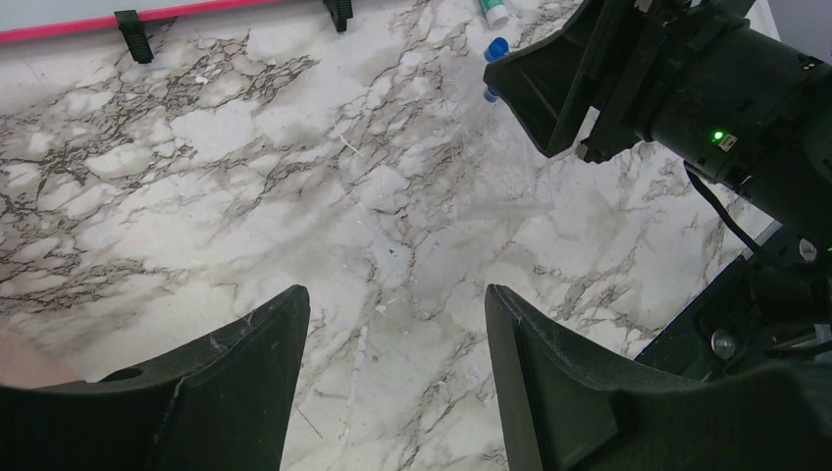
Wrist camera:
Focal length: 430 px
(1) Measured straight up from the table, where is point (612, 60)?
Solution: Its height is 7.5 inches.
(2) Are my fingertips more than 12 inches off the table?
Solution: no
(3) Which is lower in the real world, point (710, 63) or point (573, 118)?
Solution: It's point (573, 118).
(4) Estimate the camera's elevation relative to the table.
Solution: The camera is at 13.1 inches.
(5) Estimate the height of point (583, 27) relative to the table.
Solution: Its height is 7.2 inches.
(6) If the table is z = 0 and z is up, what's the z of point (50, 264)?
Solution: It's 0.0 inches up.
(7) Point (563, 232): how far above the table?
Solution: Its height is 0.0 inches.
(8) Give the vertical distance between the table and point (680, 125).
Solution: It's 7.9 inches up.
